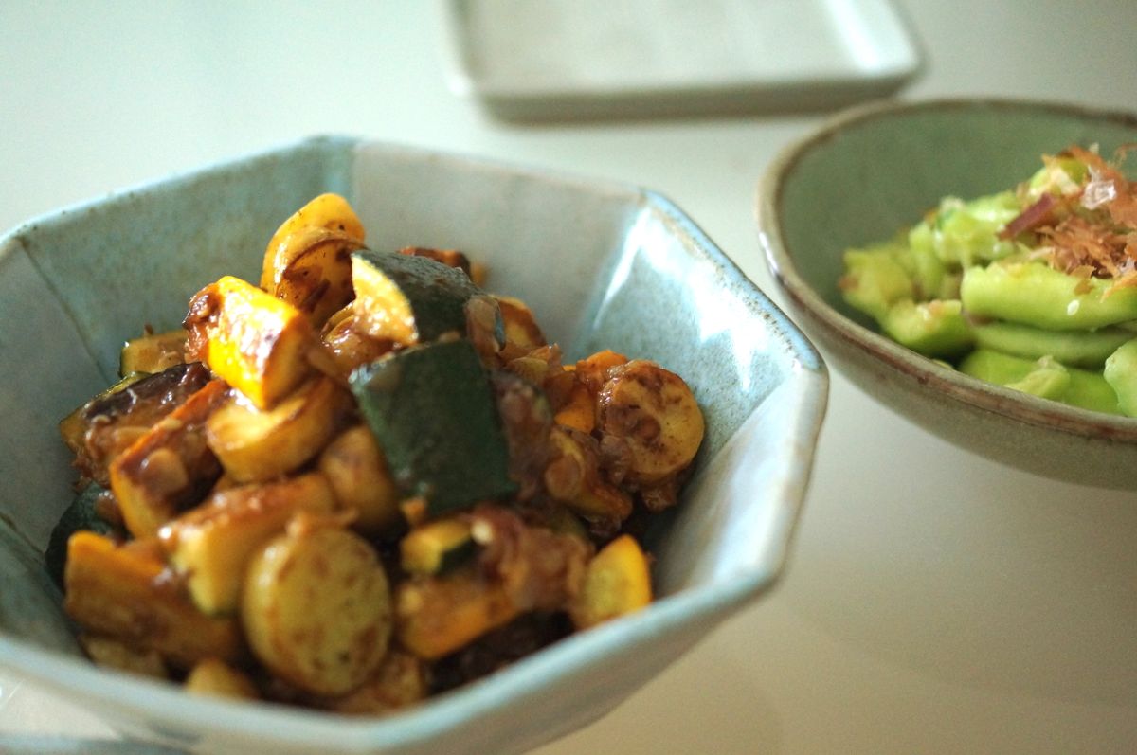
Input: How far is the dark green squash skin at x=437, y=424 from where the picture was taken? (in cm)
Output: 26 cm
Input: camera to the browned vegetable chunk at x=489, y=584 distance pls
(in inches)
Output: 10 in
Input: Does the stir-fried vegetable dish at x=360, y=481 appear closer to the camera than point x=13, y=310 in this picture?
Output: yes
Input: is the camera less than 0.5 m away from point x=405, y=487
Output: yes
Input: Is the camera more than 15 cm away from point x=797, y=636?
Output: yes
